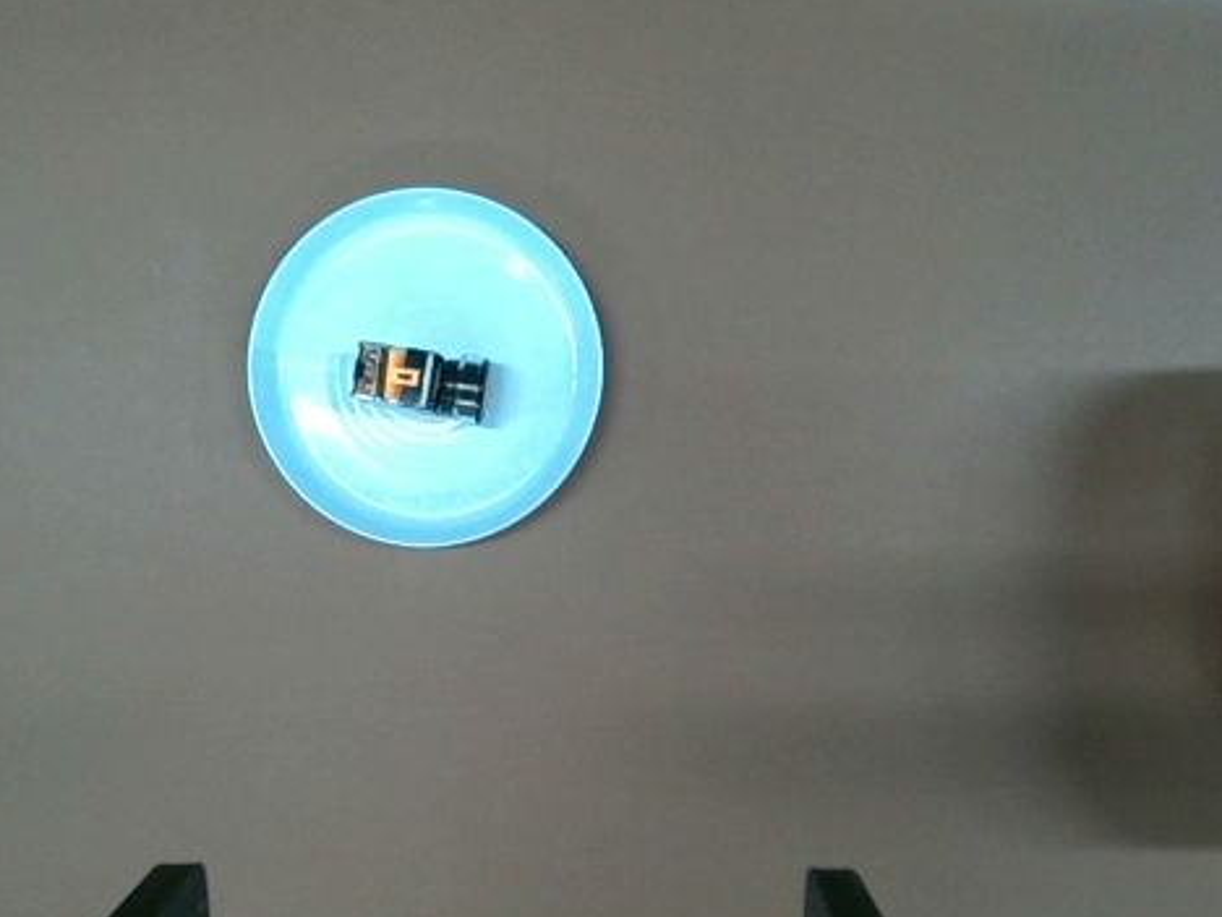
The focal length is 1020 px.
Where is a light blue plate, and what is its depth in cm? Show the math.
Location: (510, 466)
Edge pixels: (425, 189), (425, 547)
Apparent size = 547 - 189 = 358 px
Real size ≈ 18.6 cm
Depth = focal length × real size / apparent size = 1020 × 18.6 / 358 = 53.0 cm
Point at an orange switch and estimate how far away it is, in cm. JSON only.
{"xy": [421, 380], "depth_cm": 50.5}
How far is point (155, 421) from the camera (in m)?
0.548
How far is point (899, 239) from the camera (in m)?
0.535
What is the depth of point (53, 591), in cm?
55.3
